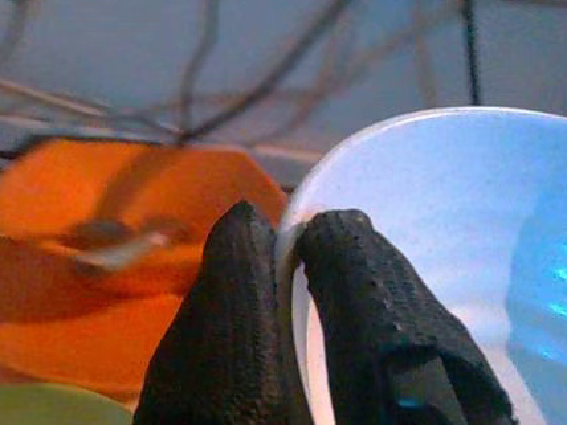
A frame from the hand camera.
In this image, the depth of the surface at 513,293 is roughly 16.4 cm.
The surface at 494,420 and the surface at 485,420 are 0.1 cm apart.
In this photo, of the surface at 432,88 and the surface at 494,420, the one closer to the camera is the surface at 494,420.
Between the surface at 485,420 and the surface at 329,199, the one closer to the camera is the surface at 485,420.
